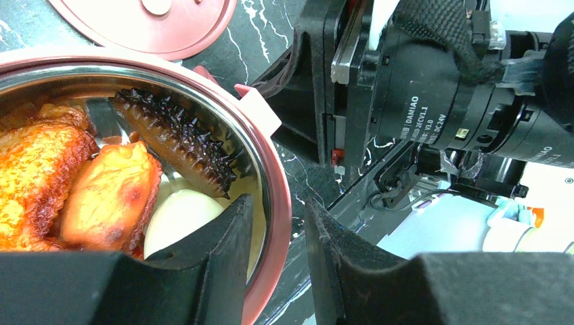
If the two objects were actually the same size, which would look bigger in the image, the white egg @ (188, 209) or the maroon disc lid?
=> The white egg
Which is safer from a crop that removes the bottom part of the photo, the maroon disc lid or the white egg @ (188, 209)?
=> The maroon disc lid
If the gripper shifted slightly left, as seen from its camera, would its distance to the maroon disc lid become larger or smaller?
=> Smaller
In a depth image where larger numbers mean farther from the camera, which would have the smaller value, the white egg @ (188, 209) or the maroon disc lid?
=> The white egg
